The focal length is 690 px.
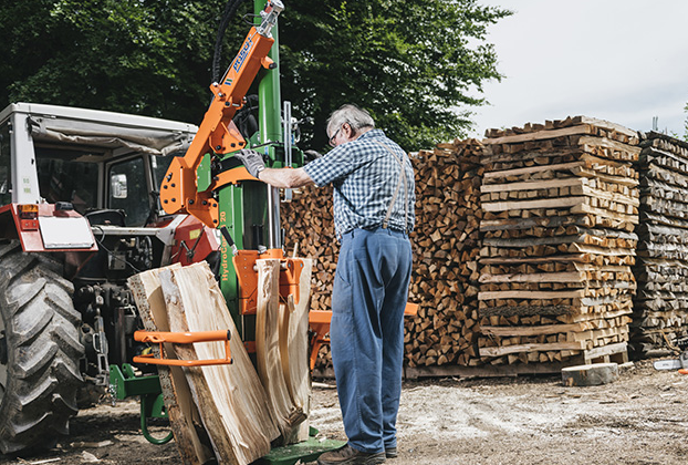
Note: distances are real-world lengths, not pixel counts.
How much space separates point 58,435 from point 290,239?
5.07 meters

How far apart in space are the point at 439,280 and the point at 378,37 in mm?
7737

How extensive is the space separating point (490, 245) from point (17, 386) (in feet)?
15.1

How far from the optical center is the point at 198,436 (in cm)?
367

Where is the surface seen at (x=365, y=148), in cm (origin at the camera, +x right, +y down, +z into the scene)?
(12, -44, 370)

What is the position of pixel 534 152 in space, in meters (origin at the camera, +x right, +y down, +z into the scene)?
(1.90, -0.80, 6.91)

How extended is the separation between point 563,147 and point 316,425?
12.1 feet

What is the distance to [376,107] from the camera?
14239mm

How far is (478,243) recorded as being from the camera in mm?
7208

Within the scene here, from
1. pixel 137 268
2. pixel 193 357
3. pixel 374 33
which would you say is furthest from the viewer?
pixel 374 33

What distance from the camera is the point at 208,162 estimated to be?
14.3 ft

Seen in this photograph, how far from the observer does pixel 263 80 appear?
13.8ft

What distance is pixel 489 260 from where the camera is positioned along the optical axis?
7040mm

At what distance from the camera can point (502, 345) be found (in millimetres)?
6955

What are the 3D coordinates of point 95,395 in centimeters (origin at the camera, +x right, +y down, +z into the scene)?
(-159, 104, 443)

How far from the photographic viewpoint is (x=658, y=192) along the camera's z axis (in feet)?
26.3

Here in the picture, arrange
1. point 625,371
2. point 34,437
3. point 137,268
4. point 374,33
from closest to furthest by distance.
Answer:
1. point 34,437
2. point 137,268
3. point 625,371
4. point 374,33

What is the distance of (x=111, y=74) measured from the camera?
1154 cm

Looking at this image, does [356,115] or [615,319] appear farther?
[615,319]

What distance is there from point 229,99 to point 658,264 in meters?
5.93

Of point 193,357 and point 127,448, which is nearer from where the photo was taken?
point 193,357

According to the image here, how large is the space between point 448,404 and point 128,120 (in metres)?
3.39

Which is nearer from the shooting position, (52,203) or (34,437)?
(34,437)
